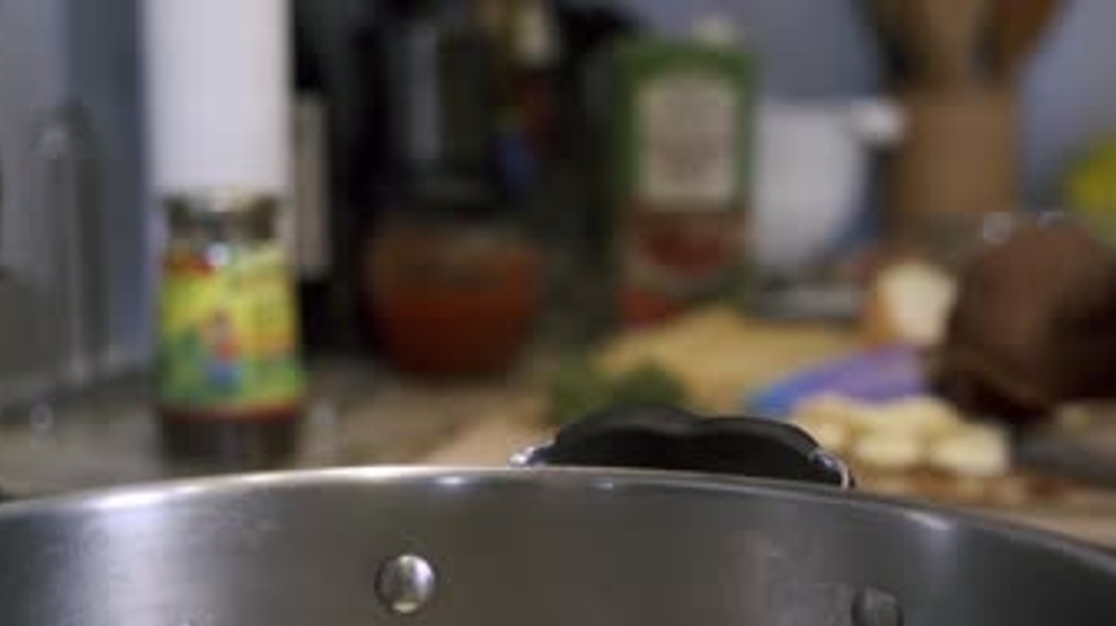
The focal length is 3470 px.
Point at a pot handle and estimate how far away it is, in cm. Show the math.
Location: (690, 445)
Edge pixels: (518, 455), (846, 465)
Size in the image = √((846 - 518)² + (465 - 455)²) = 328 px
Physical size ≈ 11.7 cm
Depth = focal length · physical size / size in the image = 3470 · 11.7 / 328 = 123.8 cm
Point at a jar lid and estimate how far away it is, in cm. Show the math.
Location: (223, 213)
Edge pixels: (167, 210), (276, 213)
Size in the image = √((276 - 167)² + (213 - 210)²) = 109 px
Physical size ≈ 5.3 cm
Depth = focal length · physical size / size in the image = 3470 · 5.3 / 109 = 168.7 cm
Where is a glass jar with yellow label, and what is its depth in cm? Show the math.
Location: (226, 332)
Edge pixels: (220, 193), (233, 462)
Size in the image = √((233 - 220)² + (462 - 193)²) = 269 px
Physical size ≈ 13.0 cm
Depth = focal length · physical size / size in the image = 3470 · 13.0 / 269 = 167.7 cm
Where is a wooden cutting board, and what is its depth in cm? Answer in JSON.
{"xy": [1074, 475], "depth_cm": 178.1}
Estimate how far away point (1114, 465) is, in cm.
179.6
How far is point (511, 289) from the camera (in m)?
1.995
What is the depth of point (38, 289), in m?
1.870
